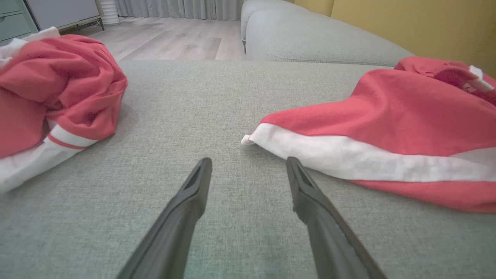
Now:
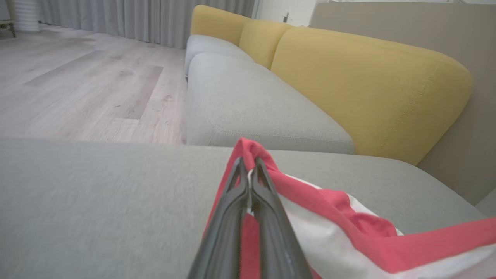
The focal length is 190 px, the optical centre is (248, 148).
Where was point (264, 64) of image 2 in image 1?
[323, 12]
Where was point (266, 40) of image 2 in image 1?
out of view
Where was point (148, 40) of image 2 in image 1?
[205, 17]
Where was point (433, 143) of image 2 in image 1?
out of view
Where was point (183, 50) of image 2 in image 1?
[237, 20]
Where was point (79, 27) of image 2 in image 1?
[147, 15]
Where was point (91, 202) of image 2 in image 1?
[199, 70]
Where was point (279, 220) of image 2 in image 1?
on the gripper
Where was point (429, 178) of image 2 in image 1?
out of view
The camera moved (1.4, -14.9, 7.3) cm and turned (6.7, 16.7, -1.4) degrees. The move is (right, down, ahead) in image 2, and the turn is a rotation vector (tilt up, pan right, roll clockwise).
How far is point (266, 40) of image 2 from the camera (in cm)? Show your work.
In image 1: out of view, so can't triangulate
Depth ≈ 160.8 cm
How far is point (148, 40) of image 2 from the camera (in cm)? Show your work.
In image 1: (205, 17)
Lens distortion: small
Without the rotation = (205, 17) rotated by (-6.7, -16.7, 1.4) degrees = (150, 34)
Parallax in y = 34 − 40 = -6 px, too small to triangulate
Depth ≈ 287.3 cm
